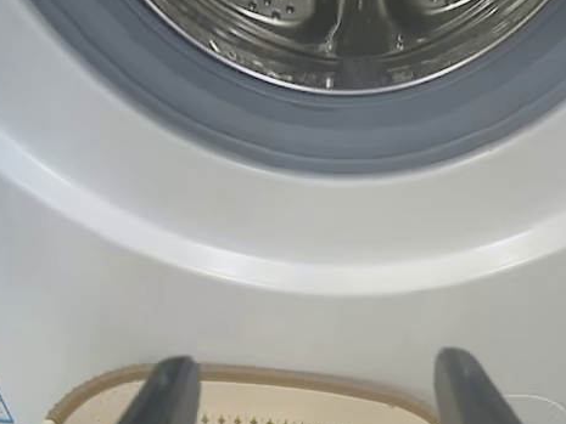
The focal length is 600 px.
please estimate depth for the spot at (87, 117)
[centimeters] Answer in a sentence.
The distance between the lens and the spot at (87, 117) is 33 cm.
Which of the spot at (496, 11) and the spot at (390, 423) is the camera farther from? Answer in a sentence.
Of the spot at (496, 11) and the spot at (390, 423), the one farther from the camera is the spot at (390, 423).
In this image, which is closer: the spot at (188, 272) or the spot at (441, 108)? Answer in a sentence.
The spot at (188, 272) and the spot at (441, 108) differ in depth, and the closer of them is the spot at (441, 108).
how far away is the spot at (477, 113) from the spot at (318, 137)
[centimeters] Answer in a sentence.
Taking depth into account, the spot at (318, 137) and the spot at (477, 113) are 8 cm apart.
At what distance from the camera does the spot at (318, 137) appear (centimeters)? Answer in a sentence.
Relative to the camera, the spot at (318, 137) sits at a depth of 33 cm.
